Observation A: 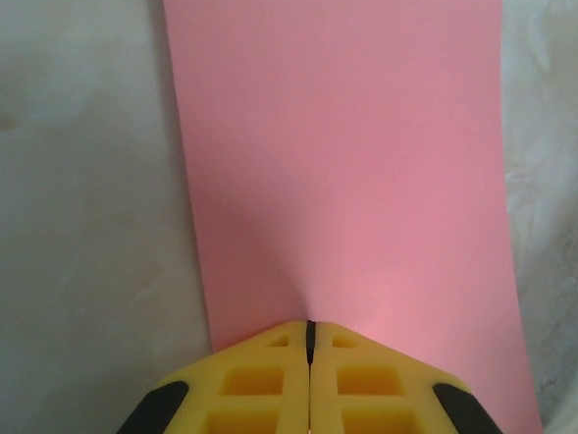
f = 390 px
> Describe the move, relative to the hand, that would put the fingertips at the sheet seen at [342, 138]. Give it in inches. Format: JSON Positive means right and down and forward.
{"right_in": 0.3, "down_in": -1.8, "forward_in": 0.8}
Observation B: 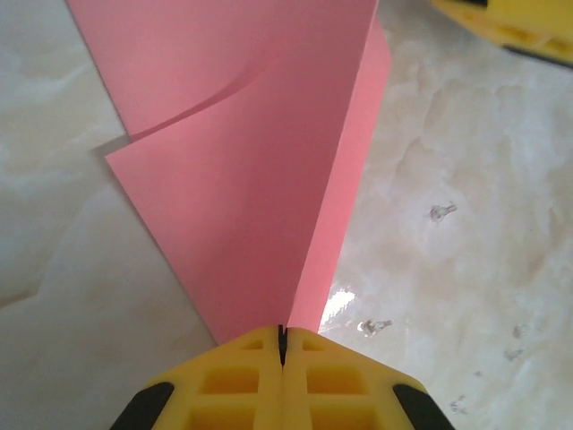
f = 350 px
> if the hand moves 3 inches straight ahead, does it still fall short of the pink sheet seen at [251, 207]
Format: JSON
{"value": false}
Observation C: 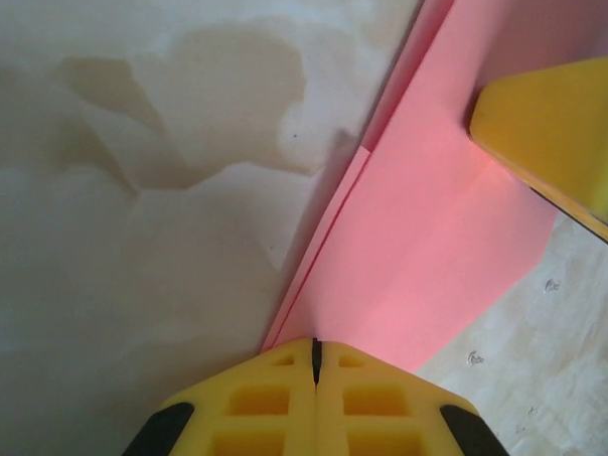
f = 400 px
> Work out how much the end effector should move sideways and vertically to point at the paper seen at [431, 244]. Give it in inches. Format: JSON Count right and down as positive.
{"right_in": 1.3, "down_in": -0.6}
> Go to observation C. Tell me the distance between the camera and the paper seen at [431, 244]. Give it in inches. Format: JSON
{"value_in": 4.4}
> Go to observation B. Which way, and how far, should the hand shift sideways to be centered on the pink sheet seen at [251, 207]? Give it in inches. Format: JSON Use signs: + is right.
{"right_in": -0.4}
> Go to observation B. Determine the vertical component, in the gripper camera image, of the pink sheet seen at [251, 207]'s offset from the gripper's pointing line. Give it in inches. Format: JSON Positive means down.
{"down_in": -1.0}
